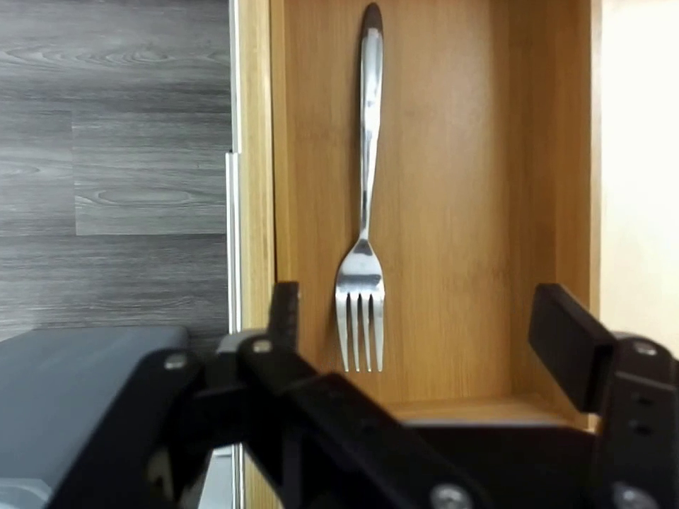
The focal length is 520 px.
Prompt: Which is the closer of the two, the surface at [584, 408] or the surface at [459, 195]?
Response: surface at [584, 408]

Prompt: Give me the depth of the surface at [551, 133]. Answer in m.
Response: 0.277

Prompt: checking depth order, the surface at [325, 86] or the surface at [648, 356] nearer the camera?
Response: surface at [648, 356]

